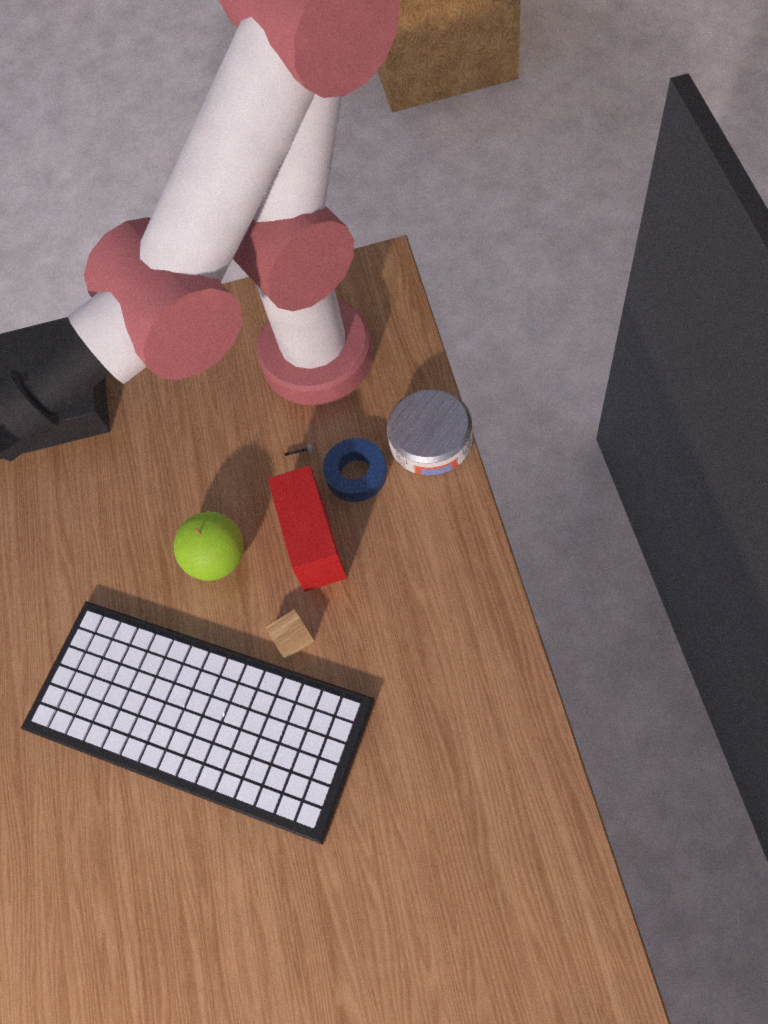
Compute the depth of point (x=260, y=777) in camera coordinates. Approximately 78.2 cm.
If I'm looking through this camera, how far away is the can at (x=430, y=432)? About 88.9 cm from the camera.
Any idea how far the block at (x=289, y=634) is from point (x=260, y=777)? I get 12.8 cm.
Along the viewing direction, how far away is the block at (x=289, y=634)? I'd estimate 82.9 cm.
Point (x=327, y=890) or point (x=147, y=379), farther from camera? Point (x=147, y=379) is more distant.
